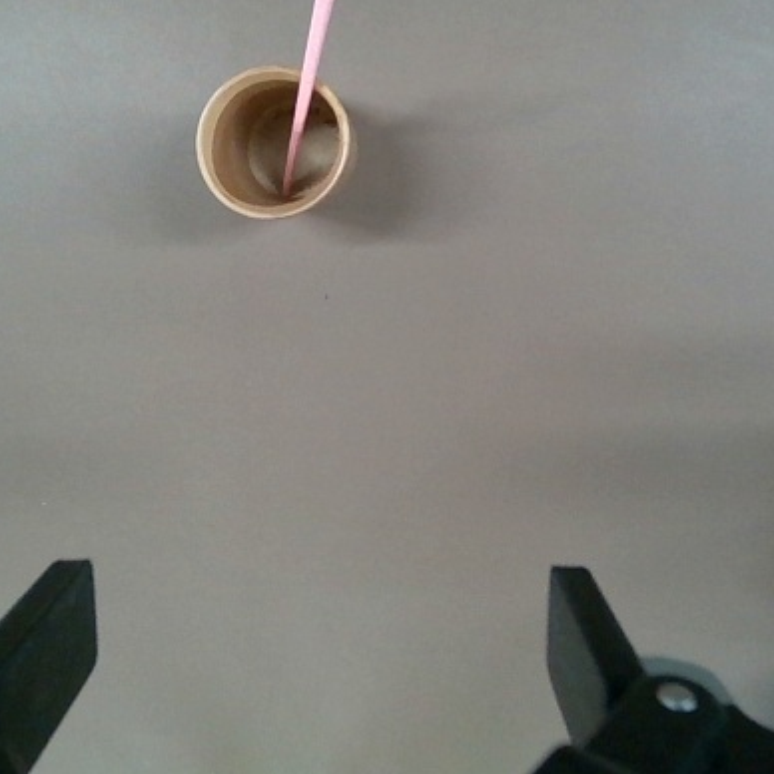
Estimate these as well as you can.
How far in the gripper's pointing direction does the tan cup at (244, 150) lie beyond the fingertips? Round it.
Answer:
36 centimeters
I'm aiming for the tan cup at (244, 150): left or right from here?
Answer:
Left
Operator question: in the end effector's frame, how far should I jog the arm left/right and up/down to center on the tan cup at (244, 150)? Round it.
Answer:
7 centimeters to the left; 12 centimeters up
